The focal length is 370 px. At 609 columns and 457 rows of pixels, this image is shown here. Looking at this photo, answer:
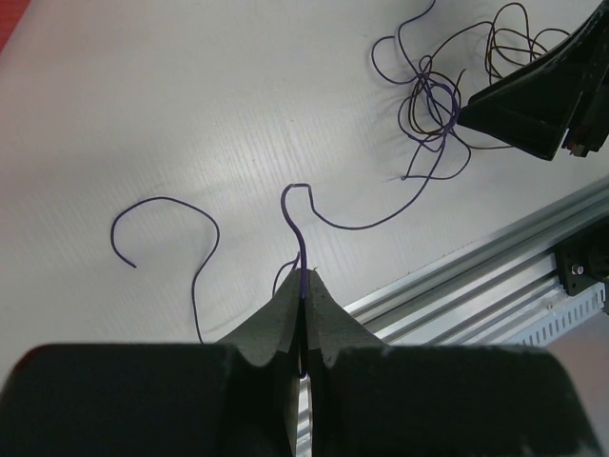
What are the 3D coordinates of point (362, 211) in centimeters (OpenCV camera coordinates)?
(6.4, -2.4, 34.5)

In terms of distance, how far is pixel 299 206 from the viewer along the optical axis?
1.069 feet

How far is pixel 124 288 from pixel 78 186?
0.084m

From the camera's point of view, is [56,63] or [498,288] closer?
[56,63]

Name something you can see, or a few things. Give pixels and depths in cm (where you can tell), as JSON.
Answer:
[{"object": "purple cable", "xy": [302, 239]}, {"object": "knot", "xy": [433, 100], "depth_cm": 34.9}]

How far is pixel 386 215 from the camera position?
1.160 ft

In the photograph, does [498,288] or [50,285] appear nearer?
[50,285]

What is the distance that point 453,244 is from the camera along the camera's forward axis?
1.258 feet

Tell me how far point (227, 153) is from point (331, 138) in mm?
92

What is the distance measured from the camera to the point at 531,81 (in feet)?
0.815

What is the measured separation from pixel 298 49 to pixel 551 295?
15.99 inches

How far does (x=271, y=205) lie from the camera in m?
0.318

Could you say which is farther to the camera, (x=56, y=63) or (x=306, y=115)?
(x=306, y=115)

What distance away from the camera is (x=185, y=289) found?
30.7cm

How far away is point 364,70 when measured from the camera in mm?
326

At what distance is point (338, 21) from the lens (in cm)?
31.3

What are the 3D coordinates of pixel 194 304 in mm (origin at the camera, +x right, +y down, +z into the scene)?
(-82, 55, 311)

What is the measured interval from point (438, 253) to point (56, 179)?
0.343 meters
